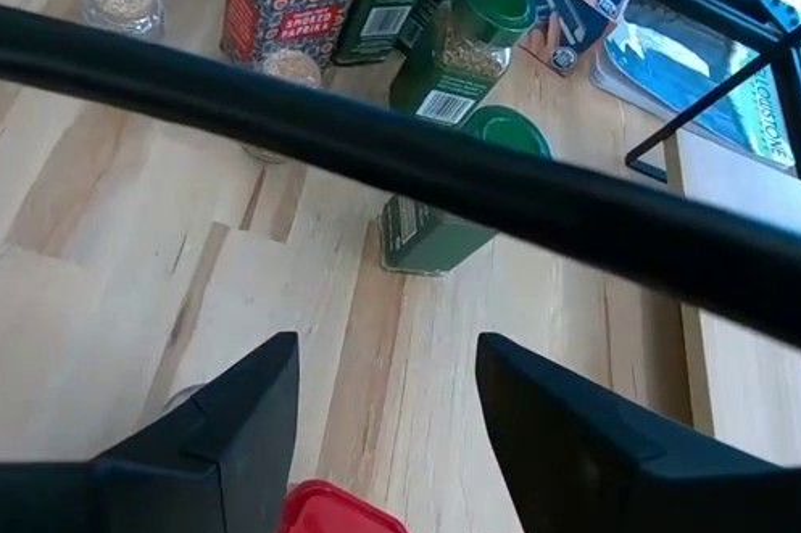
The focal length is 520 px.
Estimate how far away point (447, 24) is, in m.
0.28
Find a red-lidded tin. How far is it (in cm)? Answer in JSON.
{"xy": [287, 7], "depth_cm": 27.8}
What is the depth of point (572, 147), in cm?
40.6
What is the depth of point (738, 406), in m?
0.30
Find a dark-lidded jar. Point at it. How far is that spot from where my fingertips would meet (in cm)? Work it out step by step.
Where the fingertips would meet: at (393, 354), depth ≈ 10.9 cm
Dark-lidded jar: at (458, 60), depth ≈ 27.8 cm
Ahead = object depth − fingertip depth = 27.8 − 10.9 = 16.9 cm
Right of the fingertips ≈ 5.1 cm
Down from the fingertips ≈ -12.8 cm
Distance = √(ahead² + right² + down²) = √(16.9² + 5.1² + (-12.8)²) = 21.8 cm
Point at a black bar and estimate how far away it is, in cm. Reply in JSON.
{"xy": [745, 71], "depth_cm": 33.6}
